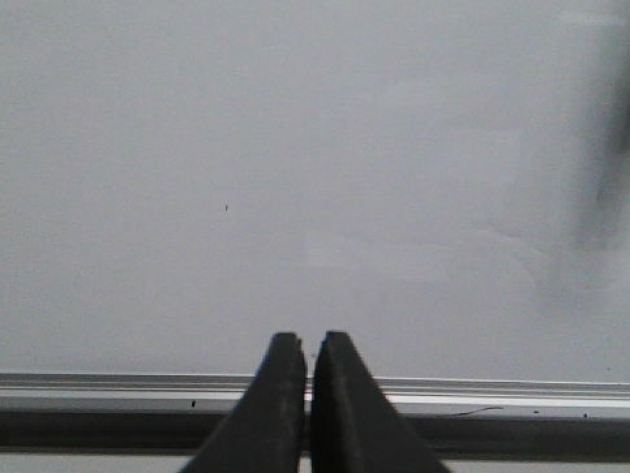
Q1. Camera distance of the point at (553, 413)?
A1. approx. 0.320 meters

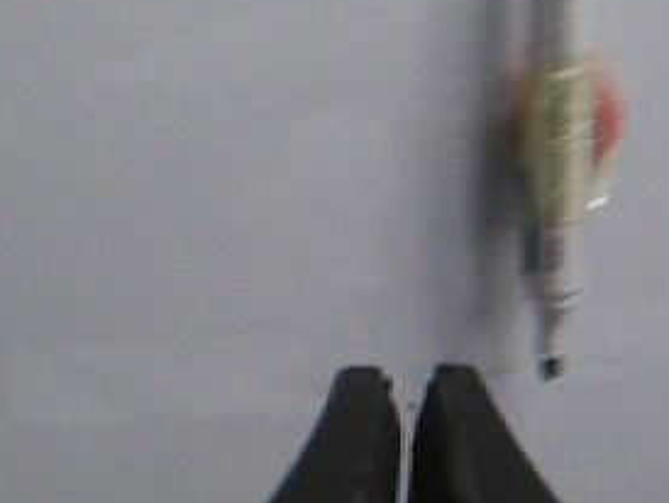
Q2. Camera distance of the marker at (557, 98)?
A2. approx. 0.284 meters

